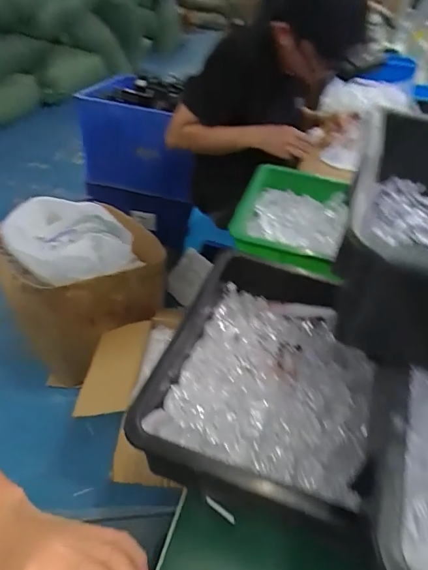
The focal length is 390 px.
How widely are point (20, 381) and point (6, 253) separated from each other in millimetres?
446

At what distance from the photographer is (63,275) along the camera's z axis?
1102 mm

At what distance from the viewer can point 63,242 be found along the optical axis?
1.205 meters

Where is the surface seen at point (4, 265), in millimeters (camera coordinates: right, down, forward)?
(-698, -66, 1308)

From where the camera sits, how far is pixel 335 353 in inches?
18.13

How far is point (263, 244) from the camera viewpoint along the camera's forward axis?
1.721ft

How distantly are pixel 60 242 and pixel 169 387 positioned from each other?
94.8 cm

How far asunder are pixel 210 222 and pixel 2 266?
0.722 m

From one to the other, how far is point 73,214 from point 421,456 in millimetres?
1144

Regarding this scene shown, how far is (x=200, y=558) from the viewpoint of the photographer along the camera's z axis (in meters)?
0.345

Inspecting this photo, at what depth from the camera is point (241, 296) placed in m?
0.499

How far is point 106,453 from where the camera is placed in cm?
111.6

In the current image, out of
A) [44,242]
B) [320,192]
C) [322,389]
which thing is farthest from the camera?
[44,242]

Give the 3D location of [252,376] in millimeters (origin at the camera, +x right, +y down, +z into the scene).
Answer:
(42, 102, 436)

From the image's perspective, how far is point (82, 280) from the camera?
3.668 ft

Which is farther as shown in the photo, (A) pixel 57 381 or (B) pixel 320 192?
(A) pixel 57 381

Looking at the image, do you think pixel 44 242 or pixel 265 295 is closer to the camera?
pixel 265 295

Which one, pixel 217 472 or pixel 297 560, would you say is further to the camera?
pixel 297 560

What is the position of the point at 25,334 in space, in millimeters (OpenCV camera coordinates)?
(-658, 174, 1369)

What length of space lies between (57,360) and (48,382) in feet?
0.268

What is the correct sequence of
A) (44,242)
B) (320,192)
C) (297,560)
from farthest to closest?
(44,242) > (320,192) > (297,560)

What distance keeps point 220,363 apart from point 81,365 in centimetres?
94.8

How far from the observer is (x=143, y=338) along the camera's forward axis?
3.918ft
